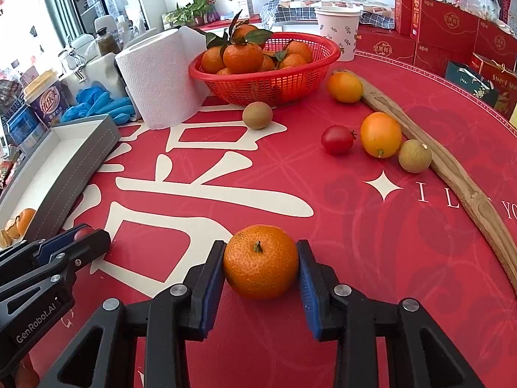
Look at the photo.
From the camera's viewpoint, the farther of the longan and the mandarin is the longan.
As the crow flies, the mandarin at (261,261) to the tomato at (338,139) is 11.0cm.
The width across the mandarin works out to 3.4cm.
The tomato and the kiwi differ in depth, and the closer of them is the tomato.
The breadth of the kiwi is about 2.6cm.
